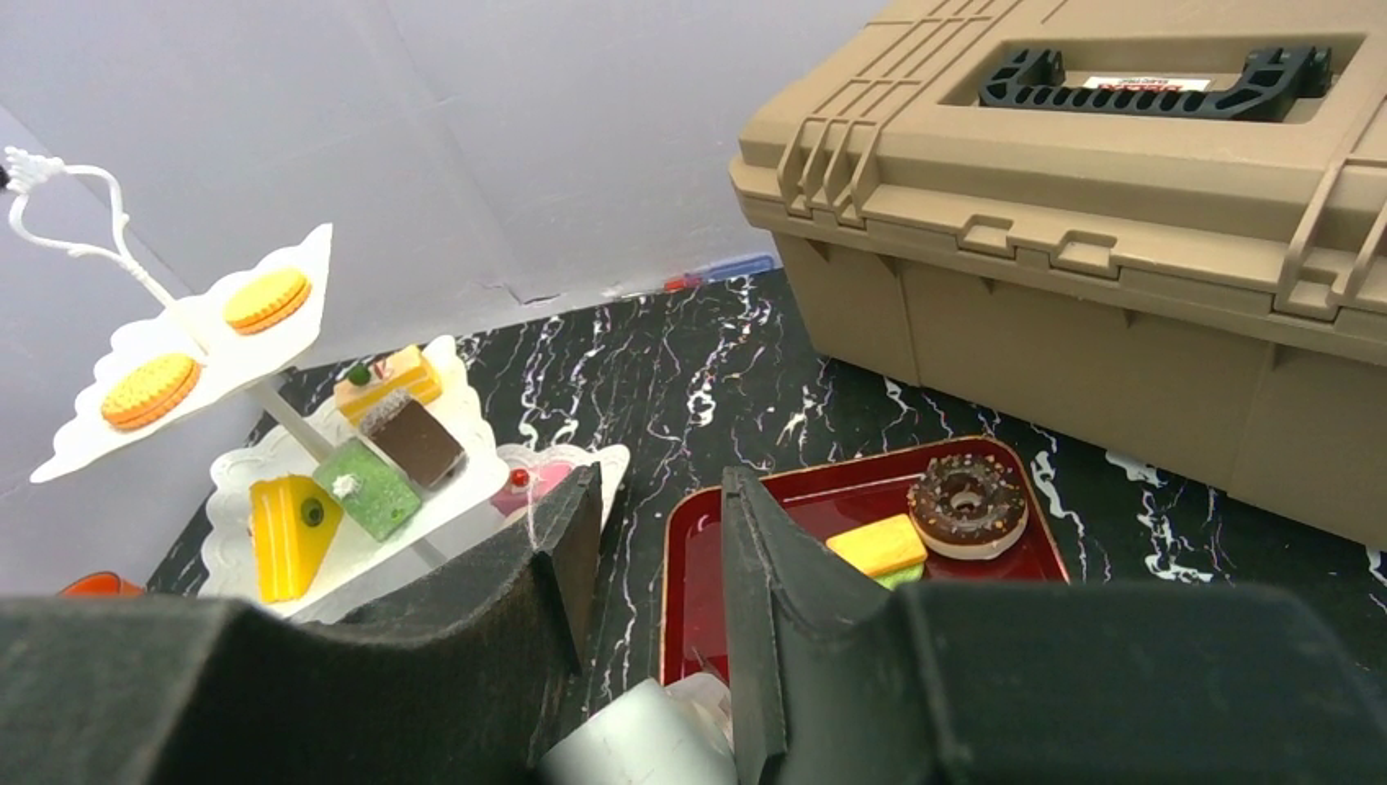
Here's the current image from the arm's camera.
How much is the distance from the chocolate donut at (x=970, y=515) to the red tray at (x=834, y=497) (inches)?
~3.9 inches
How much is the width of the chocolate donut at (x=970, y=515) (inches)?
~2.6 inches
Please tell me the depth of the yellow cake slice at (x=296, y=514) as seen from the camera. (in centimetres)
~41.7 centimetres
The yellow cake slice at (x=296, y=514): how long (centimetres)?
~7.0 centimetres
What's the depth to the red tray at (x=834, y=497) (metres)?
~0.496 metres
